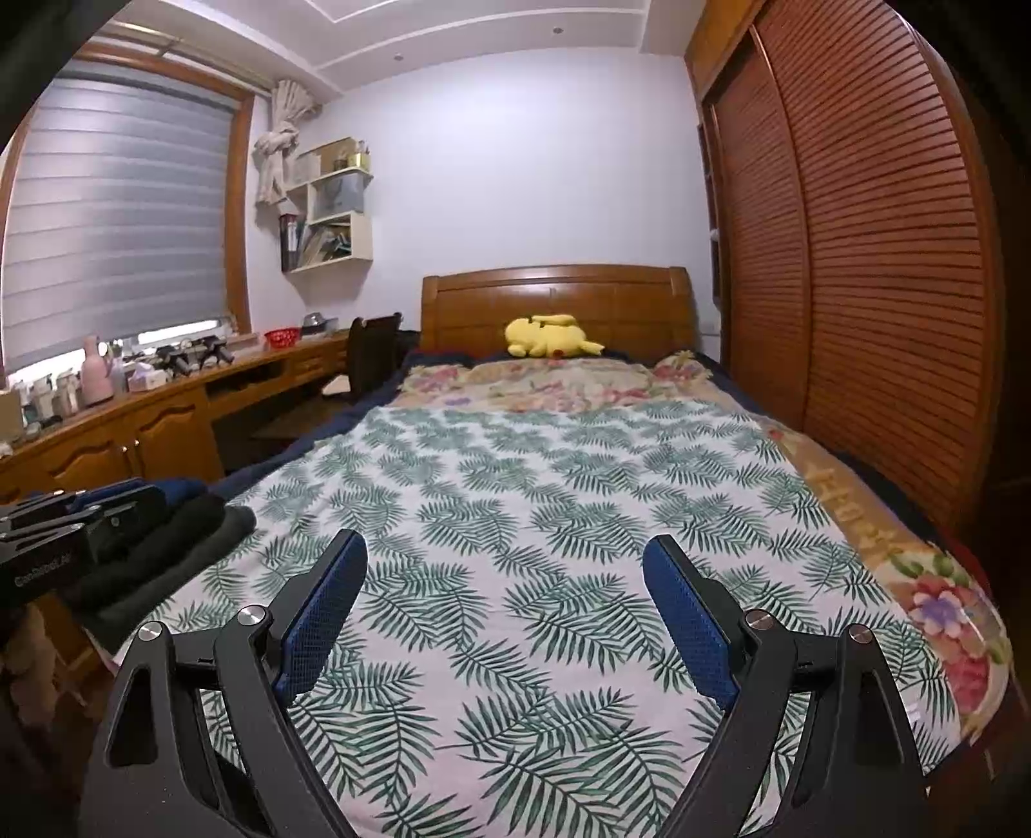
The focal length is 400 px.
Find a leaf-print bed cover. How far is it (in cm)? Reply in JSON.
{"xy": [502, 685], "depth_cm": 33.1}
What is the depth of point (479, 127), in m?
1.79
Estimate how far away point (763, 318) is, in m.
1.16
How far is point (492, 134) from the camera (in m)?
1.79
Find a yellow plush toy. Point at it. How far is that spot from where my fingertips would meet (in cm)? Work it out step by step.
Where the fingertips would meet: pixel (507, 538), depth ≈ 12.9 cm
Yellow plush toy: pixel (542, 336), depth ≈ 179.4 cm
Ahead = object depth − fingertip depth = 179.4 − 12.9 = 166.5 cm
Right of the fingertips ≈ 17.7 cm
Down from the fingertips ≈ -46.4 cm
Straight-line distance = √(ahead² + right² + down²) = √(166.5² + 17.7² + (-46.4)²) = 173.7 cm
